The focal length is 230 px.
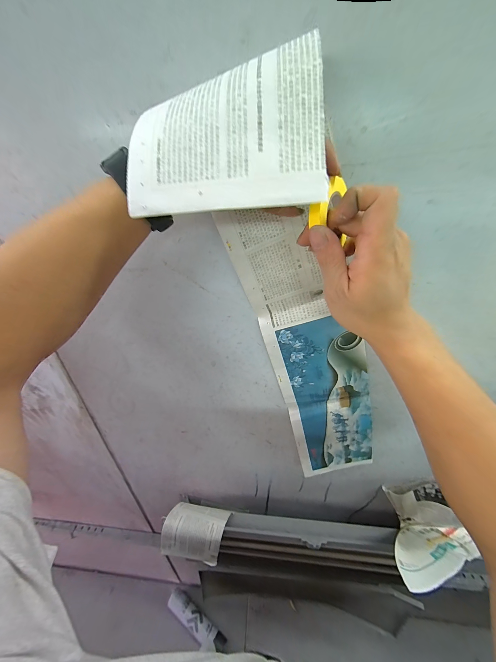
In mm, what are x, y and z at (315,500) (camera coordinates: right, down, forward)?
(170, 431, 585)

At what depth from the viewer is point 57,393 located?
449mm

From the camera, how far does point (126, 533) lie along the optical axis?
2.465 ft

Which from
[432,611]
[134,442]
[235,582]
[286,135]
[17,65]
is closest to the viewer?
[286,135]

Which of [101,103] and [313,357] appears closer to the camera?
[101,103]

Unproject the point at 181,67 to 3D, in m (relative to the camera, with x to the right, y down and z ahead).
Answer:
(-0.062, -0.245, 0.215)

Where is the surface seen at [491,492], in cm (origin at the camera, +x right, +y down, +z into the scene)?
(19.5, 12.9, 18.5)

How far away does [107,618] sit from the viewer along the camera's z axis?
3.130ft

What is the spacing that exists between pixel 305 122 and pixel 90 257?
189mm

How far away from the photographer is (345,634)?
3.030 ft

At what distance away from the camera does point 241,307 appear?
327 mm

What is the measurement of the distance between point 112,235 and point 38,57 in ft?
0.657

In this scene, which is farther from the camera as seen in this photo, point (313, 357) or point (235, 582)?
point (235, 582)

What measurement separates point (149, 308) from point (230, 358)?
14.6cm

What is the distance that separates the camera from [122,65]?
0.708 ft

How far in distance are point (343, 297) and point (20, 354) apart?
270 millimetres

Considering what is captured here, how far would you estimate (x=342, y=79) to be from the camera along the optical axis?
0.205 m

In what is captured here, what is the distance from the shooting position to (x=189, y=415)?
0.453 metres

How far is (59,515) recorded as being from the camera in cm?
76.5

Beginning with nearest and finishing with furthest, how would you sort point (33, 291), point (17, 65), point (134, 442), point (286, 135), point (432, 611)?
point (286, 135) < point (33, 291) < point (17, 65) < point (134, 442) < point (432, 611)

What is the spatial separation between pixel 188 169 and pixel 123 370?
13.88 inches

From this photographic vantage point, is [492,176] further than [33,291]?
Yes

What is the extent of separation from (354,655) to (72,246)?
1.617m
